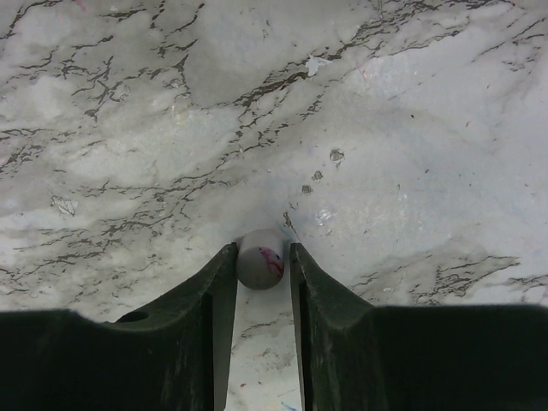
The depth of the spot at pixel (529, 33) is 13.3 centimeters.
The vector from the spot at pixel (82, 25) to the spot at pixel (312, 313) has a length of 13.8 centimeters.
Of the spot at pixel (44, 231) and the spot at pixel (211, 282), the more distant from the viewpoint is the spot at pixel (44, 231).
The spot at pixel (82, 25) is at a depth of 13.0 centimeters.
